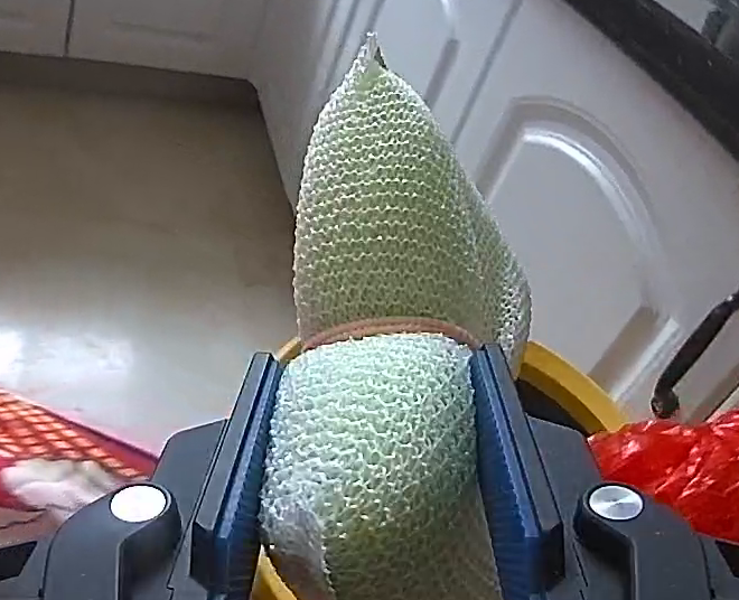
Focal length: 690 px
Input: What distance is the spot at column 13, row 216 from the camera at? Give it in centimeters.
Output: Approx. 108.3 cm
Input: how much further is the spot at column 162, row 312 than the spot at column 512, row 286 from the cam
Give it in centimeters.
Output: Approx. 90.6 cm
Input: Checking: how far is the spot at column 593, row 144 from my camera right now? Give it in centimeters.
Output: Approx. 50.7 cm
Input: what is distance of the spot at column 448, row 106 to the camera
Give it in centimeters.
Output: Approx. 70.9 cm
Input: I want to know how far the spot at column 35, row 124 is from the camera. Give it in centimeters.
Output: Approx. 126.0 cm
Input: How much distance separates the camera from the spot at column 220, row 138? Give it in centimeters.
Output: Approx. 142.6 cm
